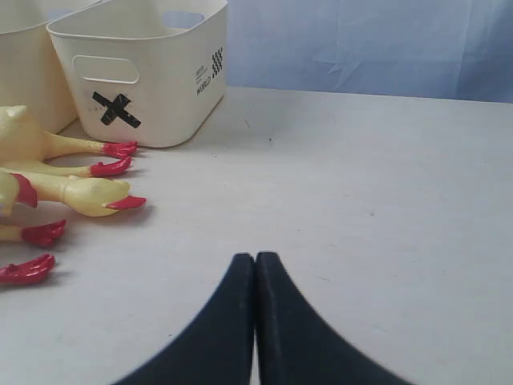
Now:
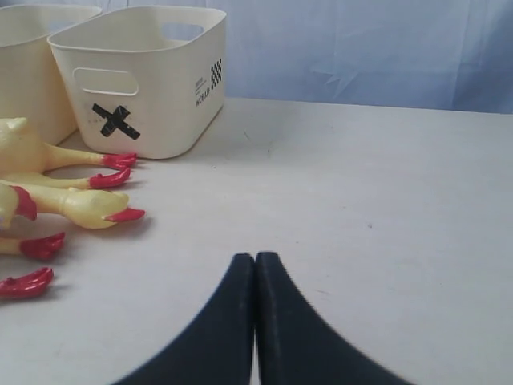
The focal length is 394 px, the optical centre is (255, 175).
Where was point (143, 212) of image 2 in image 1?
[144, 201]
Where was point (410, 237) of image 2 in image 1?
[412, 225]
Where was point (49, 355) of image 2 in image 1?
[50, 341]
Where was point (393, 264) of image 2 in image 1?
[395, 252]
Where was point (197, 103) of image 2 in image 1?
[198, 91]
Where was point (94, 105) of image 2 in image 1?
[95, 93]
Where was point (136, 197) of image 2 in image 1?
[137, 185]
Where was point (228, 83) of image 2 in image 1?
[229, 71]
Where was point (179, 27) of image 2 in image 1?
[180, 15]
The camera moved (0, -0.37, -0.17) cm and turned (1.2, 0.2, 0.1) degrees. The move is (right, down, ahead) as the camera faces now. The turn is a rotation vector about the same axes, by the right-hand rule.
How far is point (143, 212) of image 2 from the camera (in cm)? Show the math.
In image 1: (144, 201)
Lens distortion: small
With the camera's turn undone = (144, 201) rotated by (-1.2, -0.2, -0.1) degrees = (142, 210)
Parallax in y = 210 − 212 = -2 px, too small to triangulate
Depth ≈ 40.2 cm
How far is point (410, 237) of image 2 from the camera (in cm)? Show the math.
In image 1: (412, 225)
Lens distortion: small
With the camera's turn undone = (412, 225) rotated by (-1.2, -0.2, -0.1) degrees = (411, 233)
Parallax in y = 233 − 237 = -4 px, too small to triangulate
Depth ≈ 38.8 cm
